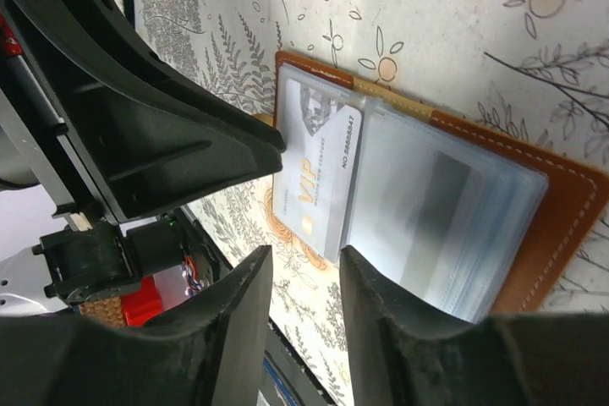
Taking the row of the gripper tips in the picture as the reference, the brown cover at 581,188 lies above it.
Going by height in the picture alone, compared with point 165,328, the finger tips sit higher.
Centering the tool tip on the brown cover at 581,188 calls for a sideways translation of 7.6cm right.
